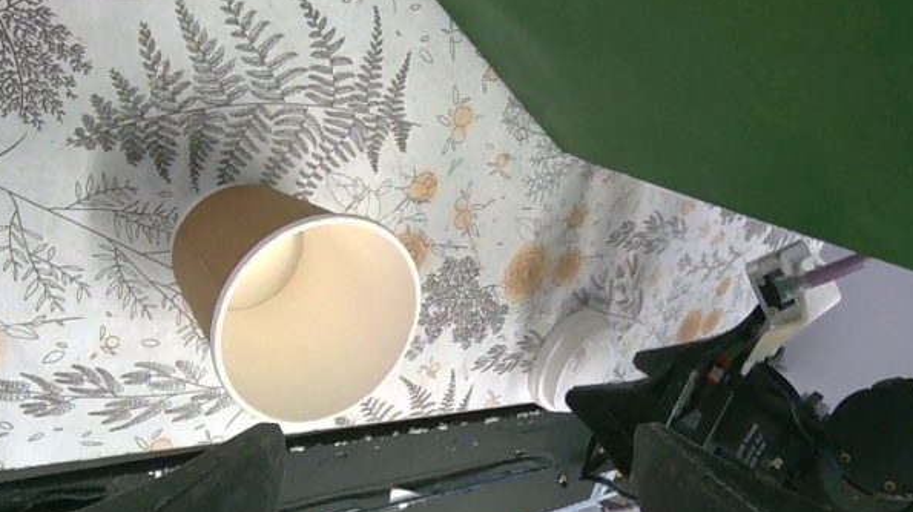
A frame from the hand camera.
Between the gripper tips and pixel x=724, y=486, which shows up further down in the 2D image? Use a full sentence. In the 2D image, pixel x=724, y=486 appears further down.
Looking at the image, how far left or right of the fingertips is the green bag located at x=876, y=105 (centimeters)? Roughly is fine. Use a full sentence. The left/right displacement of the green bag located at x=876, y=105 relative to the tool tip is 12 centimeters right.
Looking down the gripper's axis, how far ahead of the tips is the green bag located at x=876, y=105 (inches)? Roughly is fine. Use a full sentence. Looking down the gripper's axis, the fingertips are behind the green bag located at x=876, y=105 by 4 inches.
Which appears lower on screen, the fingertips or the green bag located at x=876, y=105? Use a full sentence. In the picture, the fingertips appear lower than the green bag located at x=876, y=105.
